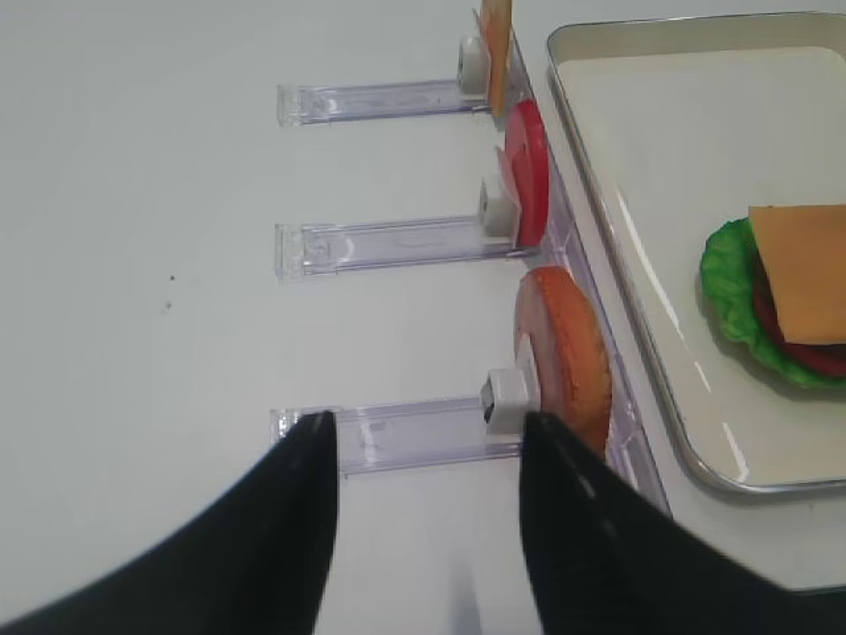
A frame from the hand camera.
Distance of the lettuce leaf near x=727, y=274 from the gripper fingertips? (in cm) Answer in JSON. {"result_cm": 30.5}
